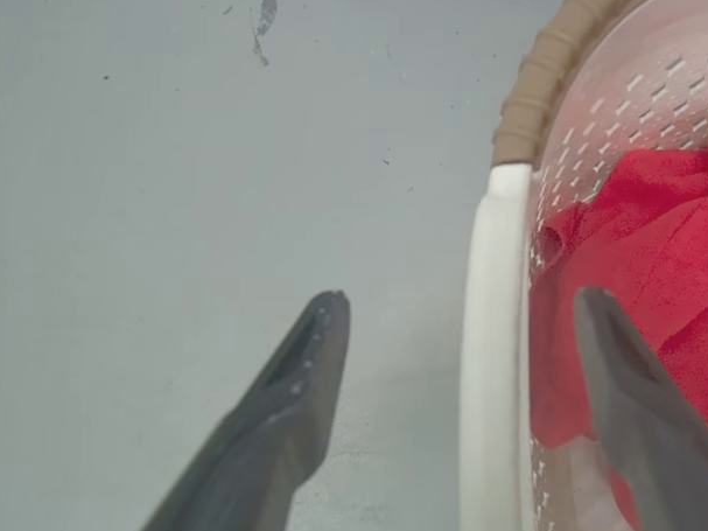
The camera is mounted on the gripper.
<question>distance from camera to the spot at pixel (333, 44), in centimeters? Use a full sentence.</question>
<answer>The range from the camera to the spot at pixel (333, 44) is 31.4 centimeters.</answer>
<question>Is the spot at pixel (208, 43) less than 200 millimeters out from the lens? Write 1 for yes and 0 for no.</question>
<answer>0</answer>
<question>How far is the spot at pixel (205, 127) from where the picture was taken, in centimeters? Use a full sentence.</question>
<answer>The camera is separated from the spot at pixel (205, 127) by 31.4 centimeters.</answer>
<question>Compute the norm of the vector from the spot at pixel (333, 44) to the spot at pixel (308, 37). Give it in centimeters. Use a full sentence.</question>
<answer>The spot at pixel (333, 44) and the spot at pixel (308, 37) are 1.5 centimeters apart.</answer>
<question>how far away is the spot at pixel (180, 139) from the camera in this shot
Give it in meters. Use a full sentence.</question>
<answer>The spot at pixel (180, 139) sits 0.314 meters from the camera.</answer>
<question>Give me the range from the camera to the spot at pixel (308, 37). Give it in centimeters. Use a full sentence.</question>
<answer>The depth of the spot at pixel (308, 37) is 31.9 centimeters.</answer>
